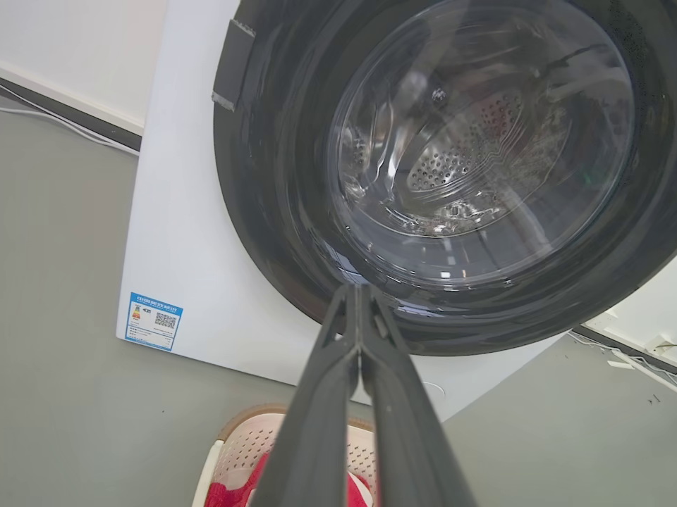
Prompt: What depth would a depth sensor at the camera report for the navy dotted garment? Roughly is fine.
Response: The camera can't see the navy dotted garment from here.

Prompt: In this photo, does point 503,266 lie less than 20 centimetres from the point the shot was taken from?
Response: No

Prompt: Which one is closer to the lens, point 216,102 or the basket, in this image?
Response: Point 216,102

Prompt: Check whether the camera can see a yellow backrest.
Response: No

